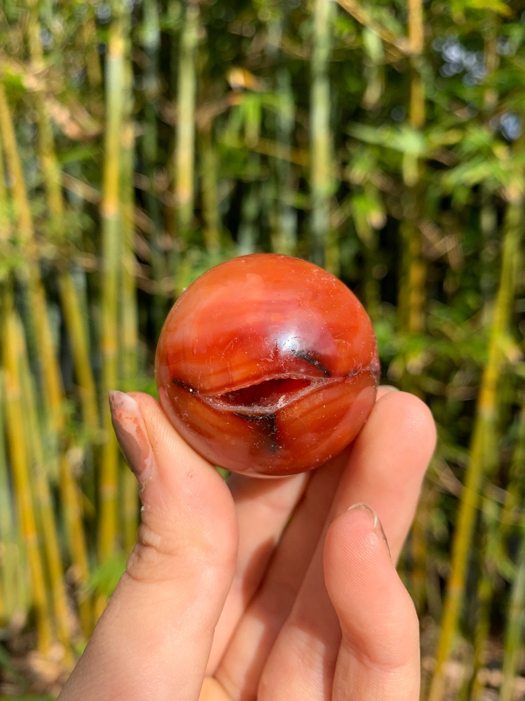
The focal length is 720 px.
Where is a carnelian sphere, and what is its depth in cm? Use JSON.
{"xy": [267, 365], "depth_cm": 14.6}
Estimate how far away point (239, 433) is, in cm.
14.9
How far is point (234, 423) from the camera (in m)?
0.149
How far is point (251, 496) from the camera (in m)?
0.186
